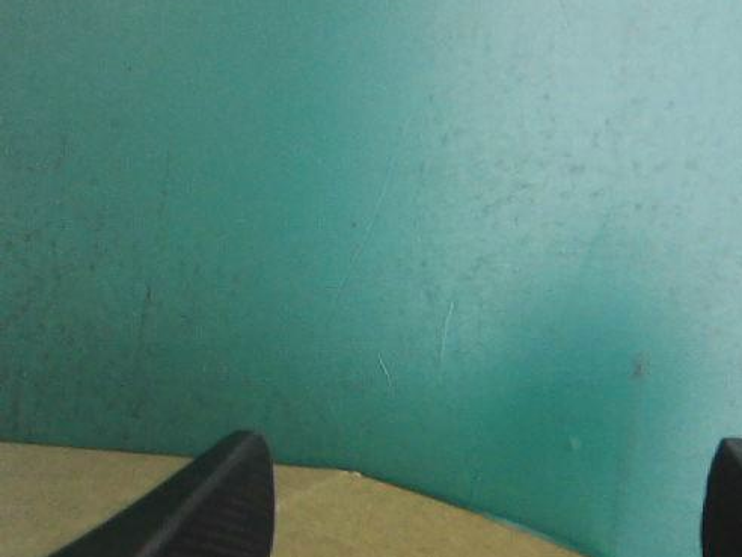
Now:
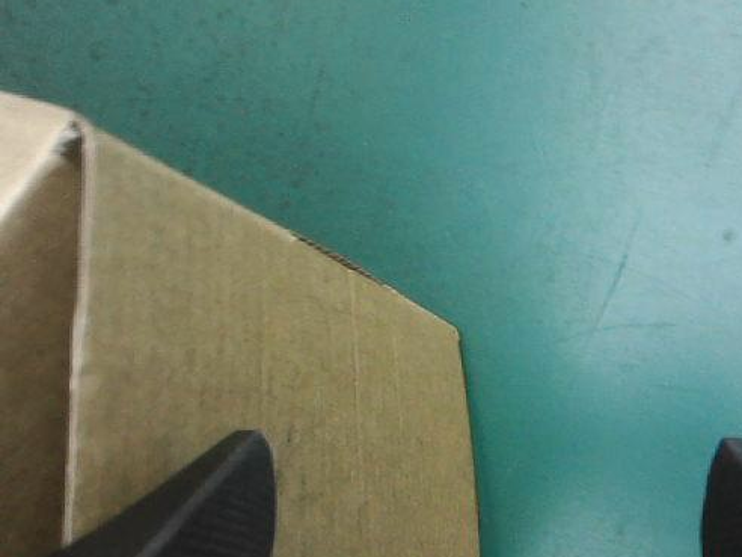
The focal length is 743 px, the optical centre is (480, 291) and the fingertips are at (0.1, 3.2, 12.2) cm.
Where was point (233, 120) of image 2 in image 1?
[57, 348]
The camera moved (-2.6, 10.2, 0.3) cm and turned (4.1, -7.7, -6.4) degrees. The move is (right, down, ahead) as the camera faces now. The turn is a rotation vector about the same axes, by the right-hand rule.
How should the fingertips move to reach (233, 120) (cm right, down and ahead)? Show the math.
In image 1: (57, 348)
Lens distortion: small
With the camera's turn undone = (57, 348) rotated by (-4.1, 7.7, 6.4) degrees = (172, 357)
Parallax in y = 357 - 120 = 237 px
Pixels from centre = 357 - 291 = 66 px
Depth = (focal length * move down - pixels from centre * move ahead) / parallax = (743 * 10.2 - 66 * 0.3) / 237 = (7578.6 - 19.8) / 237 = 7558.8 / 237 = 31.9 cm
Right of the camera = (x - centre x) * depth / focal length = (233 - 480) * 31.9 / 743 = -10.6 cm
Down from the camera = (y - centre y) * depth / focal length = (120 - 291) * 31.9 / 743 = -7.3 cm
Offset = (right, down, depth) - fingertips = (-10.6, -7.3, 31.9) - (0.1, 3.2, 12.2) = (-10.7, -10.5, 19.7) cm
Between the fingers? no
